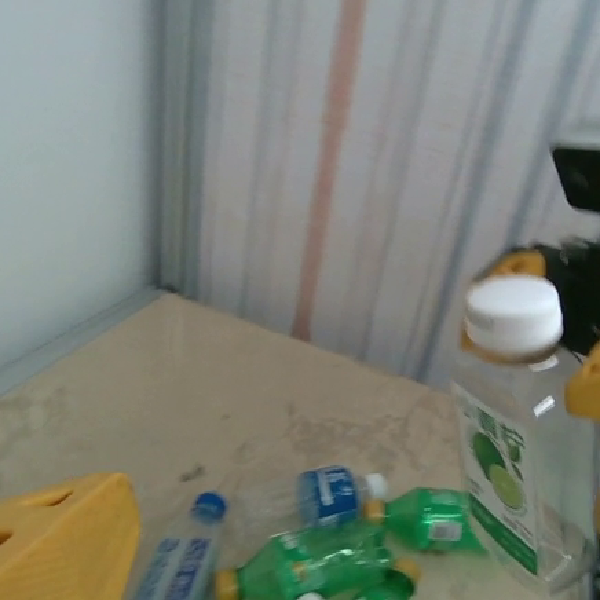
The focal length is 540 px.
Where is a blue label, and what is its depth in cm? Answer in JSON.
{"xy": [328, 493], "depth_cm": 53.6}
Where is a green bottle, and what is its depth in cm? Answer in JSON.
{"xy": [328, 562], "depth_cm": 47.9}
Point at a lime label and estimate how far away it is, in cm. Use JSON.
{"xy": [496, 456], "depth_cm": 26.0}
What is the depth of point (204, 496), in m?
0.529
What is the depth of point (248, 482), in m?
0.607
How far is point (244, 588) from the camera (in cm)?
46.8
